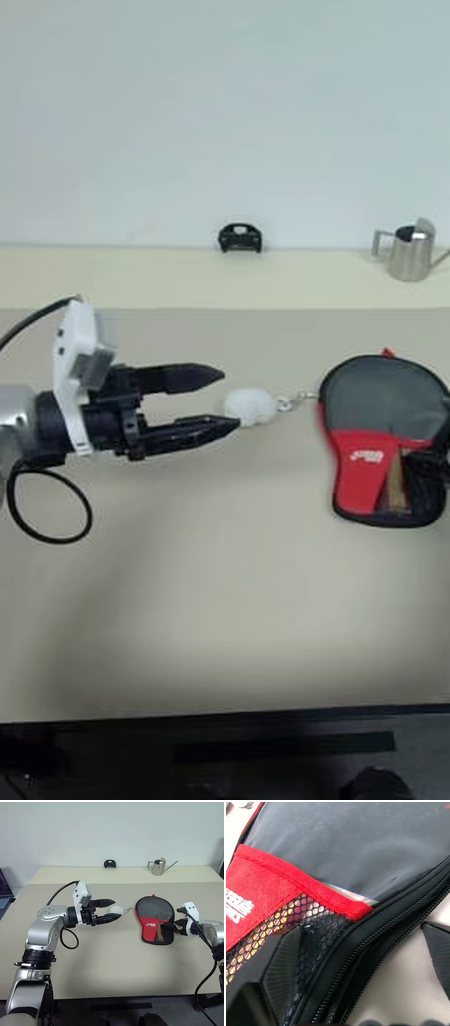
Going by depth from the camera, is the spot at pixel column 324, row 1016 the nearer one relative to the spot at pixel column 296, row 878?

yes

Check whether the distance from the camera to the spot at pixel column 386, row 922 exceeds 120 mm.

no

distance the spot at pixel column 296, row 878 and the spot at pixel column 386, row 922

62 mm

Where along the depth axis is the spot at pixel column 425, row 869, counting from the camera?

100 mm

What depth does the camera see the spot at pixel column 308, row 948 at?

95 mm

